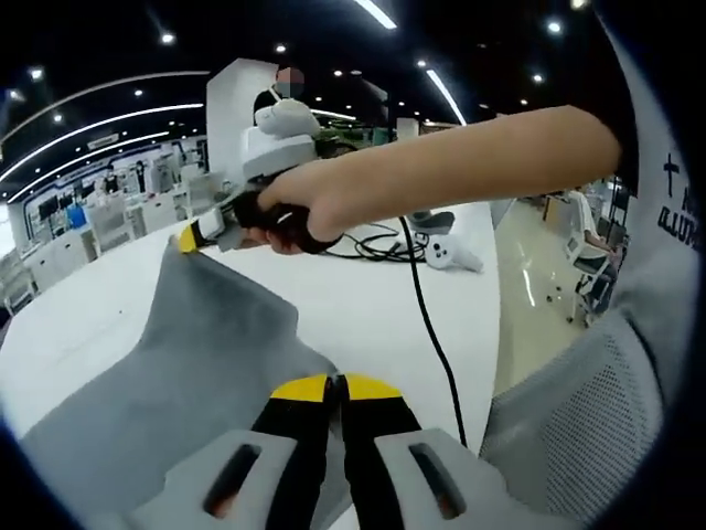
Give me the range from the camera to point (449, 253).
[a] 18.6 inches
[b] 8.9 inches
[a]
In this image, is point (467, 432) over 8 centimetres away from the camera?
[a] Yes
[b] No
[a]
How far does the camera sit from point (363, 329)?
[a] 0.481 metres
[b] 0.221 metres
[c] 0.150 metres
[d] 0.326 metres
[d]
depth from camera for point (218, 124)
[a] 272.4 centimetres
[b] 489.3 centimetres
[a]
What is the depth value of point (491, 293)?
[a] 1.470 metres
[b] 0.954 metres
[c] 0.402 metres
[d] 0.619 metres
[c]
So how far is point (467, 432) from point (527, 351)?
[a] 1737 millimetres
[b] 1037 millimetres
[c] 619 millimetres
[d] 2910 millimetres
[a]
